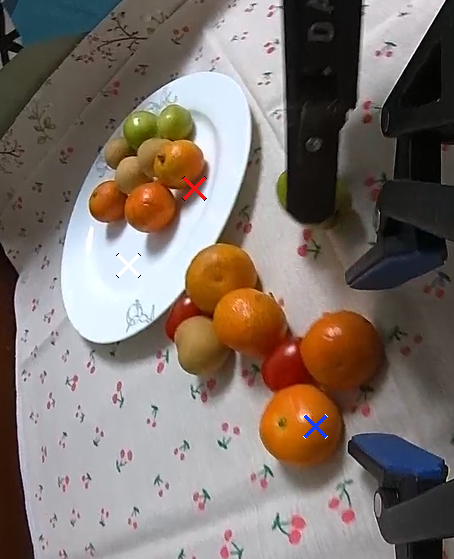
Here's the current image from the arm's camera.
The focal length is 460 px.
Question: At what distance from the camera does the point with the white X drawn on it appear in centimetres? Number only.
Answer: 31

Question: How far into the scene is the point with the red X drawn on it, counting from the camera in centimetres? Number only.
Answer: 29

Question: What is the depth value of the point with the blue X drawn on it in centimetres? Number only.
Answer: 16

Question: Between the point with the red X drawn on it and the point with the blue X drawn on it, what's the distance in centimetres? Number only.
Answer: 18

